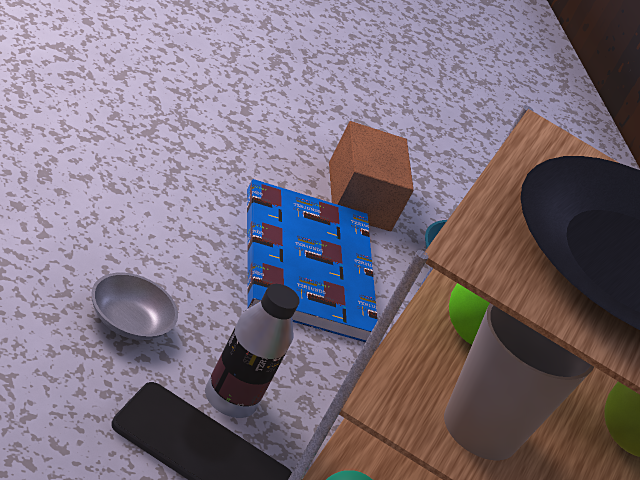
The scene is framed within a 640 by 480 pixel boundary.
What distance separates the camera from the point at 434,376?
137.5 centimetres

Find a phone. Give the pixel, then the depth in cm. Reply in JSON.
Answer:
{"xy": [191, 439], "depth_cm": 144.1}

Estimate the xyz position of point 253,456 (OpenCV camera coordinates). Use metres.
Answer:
(-0.057, 0.185, 1.454)

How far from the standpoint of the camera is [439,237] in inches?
48.58

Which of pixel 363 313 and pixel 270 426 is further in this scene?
pixel 363 313

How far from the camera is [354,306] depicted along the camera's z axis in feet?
5.438

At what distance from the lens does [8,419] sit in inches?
54.62

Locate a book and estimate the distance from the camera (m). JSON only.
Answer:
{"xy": [312, 258], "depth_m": 1.690}

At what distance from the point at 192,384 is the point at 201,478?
0.119 m

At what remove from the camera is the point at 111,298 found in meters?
1.542

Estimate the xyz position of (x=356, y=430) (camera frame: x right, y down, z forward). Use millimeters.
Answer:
(33, 172, 1536)

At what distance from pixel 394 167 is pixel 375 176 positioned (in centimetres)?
3.6

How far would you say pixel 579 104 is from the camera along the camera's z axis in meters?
2.193

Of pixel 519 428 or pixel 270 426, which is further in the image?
pixel 270 426

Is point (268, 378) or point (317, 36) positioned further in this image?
point (317, 36)

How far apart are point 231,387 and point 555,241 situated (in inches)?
13.68

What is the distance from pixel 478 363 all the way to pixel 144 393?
325 millimetres

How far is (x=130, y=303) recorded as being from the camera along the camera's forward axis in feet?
5.081

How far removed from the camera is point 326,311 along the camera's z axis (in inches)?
64.34
